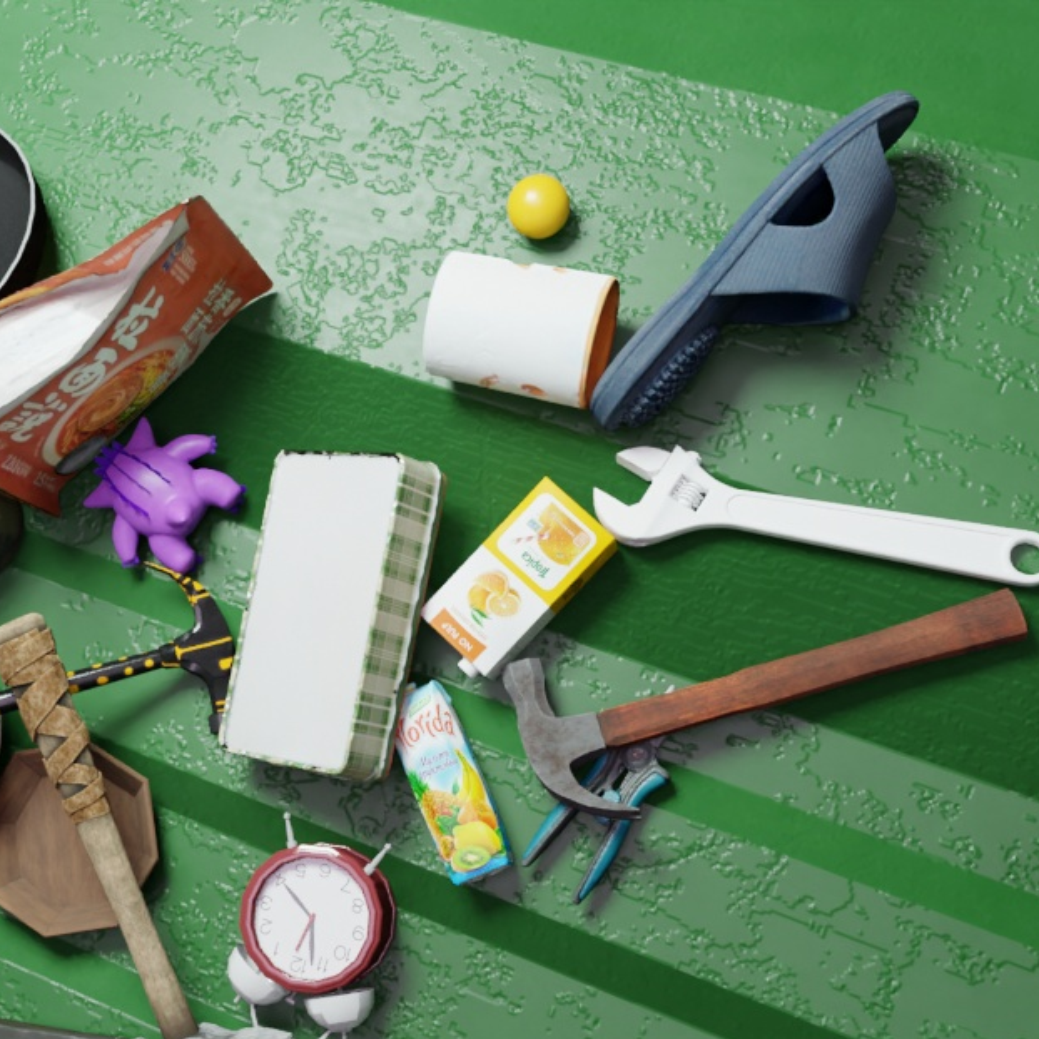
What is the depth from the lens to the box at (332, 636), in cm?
96.9
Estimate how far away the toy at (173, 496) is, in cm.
102.1
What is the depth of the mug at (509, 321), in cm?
96.3
